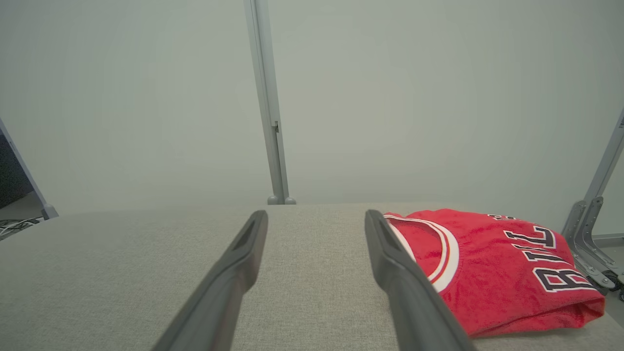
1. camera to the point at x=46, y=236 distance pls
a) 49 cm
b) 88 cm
a)
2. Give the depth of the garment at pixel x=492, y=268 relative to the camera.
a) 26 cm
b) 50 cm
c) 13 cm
a)
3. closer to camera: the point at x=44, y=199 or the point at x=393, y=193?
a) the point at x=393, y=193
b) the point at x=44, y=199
a)
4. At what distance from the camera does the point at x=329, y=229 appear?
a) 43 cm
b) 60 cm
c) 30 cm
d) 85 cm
a)
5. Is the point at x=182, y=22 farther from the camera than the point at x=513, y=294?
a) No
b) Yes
b)
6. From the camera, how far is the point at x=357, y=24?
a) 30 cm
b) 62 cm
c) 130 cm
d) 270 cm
b)
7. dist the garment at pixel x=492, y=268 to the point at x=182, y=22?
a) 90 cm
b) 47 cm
a)
